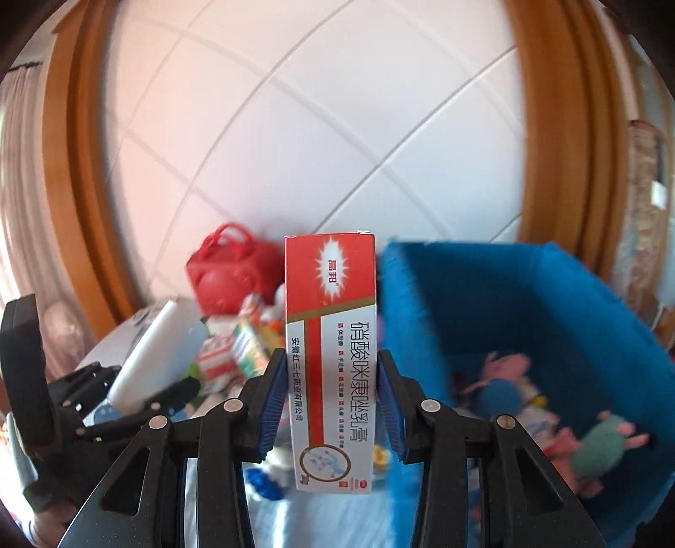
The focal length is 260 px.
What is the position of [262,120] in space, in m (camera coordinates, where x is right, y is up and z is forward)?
(-0.196, 0.468, 0.602)

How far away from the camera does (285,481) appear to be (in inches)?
12.96

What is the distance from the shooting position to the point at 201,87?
0.54 meters

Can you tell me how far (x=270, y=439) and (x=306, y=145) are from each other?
71.1 cm

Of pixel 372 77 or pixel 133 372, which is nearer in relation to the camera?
pixel 133 372

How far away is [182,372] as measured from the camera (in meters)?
0.15

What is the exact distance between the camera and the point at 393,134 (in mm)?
598

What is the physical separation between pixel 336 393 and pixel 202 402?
1.603ft

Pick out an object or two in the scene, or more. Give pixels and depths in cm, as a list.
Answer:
- blue bin (527, 304): 49.0 cm

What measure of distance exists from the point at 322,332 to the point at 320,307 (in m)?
0.01

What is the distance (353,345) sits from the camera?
4.31 inches

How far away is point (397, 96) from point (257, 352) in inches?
27.87

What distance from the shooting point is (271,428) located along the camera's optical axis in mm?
81

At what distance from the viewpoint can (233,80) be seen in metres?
0.54

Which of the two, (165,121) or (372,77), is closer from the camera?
(372,77)

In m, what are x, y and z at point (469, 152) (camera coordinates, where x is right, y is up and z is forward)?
(0.387, 0.382, 0.591)

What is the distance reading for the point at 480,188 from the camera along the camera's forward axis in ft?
2.08

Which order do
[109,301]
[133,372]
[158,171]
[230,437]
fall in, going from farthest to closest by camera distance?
[109,301]
[158,171]
[133,372]
[230,437]
